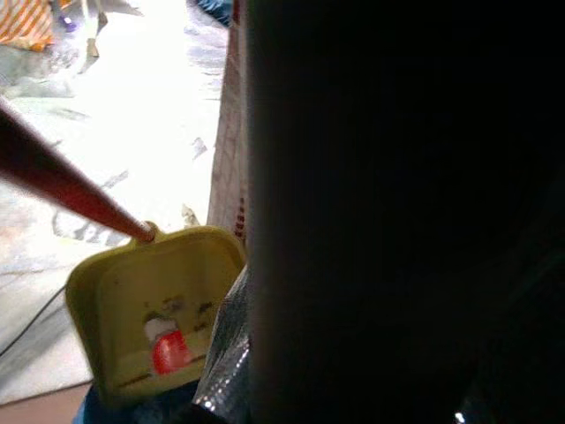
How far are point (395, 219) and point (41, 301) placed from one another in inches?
40.54

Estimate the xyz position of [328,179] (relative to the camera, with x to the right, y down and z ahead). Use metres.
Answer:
(0.006, -0.004, 0.048)

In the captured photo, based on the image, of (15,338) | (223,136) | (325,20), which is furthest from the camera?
(15,338)

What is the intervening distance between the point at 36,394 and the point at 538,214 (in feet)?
3.096

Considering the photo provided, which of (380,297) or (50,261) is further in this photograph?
(50,261)

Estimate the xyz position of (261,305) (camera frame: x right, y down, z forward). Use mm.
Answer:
(-3, 16, 60)

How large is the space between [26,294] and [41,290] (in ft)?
0.100

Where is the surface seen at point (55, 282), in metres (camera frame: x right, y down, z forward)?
(-0.568, 0.187, 0.905)

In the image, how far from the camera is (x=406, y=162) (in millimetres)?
46

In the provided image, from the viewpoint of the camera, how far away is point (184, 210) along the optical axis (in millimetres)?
1188

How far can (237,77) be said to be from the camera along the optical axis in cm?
58.0

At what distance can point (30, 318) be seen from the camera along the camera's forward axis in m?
0.831

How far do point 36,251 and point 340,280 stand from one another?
1127mm

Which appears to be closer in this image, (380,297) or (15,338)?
(380,297)

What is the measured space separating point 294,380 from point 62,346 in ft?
3.058

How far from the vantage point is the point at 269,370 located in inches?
2.46

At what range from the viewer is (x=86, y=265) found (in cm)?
51.0

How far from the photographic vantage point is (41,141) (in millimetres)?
141

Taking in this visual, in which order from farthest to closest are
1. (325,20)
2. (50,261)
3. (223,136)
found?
1. (50,261)
2. (223,136)
3. (325,20)

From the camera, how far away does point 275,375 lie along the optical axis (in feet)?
0.204

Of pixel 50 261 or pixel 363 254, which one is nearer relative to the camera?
pixel 363 254

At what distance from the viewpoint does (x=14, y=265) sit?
36.10 inches
